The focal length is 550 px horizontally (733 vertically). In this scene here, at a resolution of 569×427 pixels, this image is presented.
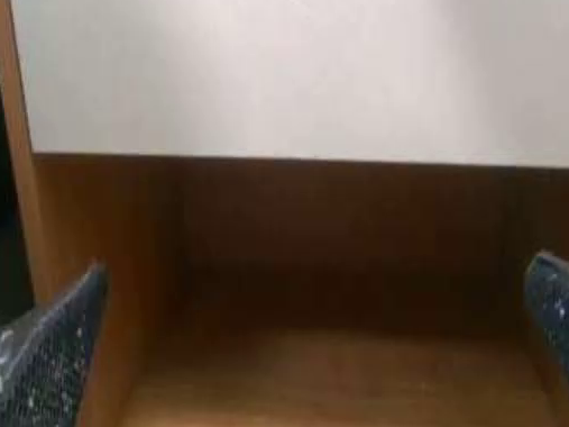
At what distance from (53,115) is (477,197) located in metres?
0.462

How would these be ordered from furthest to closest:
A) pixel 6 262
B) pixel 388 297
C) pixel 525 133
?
1. pixel 388 297
2. pixel 6 262
3. pixel 525 133

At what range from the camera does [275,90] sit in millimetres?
298

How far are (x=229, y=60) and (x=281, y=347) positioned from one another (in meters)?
0.304

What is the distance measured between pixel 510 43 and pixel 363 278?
384 millimetres

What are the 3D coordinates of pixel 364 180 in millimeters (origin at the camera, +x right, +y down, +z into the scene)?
(90, -27, 626)

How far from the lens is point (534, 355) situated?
1.732ft

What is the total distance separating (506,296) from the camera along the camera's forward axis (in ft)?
1.983

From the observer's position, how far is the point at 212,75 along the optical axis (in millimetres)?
299

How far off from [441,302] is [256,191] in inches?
8.99

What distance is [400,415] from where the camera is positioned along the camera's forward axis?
0.480 metres

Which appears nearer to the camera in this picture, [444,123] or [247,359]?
[444,123]

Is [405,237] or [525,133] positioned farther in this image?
[405,237]

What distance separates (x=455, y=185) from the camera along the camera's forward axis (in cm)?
61.7

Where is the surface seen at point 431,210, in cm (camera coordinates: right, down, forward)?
(16.7, -0.2, 62.6)

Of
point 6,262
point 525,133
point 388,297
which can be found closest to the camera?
point 525,133

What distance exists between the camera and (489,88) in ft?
0.943

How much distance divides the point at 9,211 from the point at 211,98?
0.932 ft

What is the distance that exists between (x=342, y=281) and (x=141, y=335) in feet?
0.785

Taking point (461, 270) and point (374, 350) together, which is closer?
point (374, 350)

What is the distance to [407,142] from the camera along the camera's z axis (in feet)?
0.984

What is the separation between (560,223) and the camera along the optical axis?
46.8 centimetres

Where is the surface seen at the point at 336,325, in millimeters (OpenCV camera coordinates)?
(54, 89, 579)
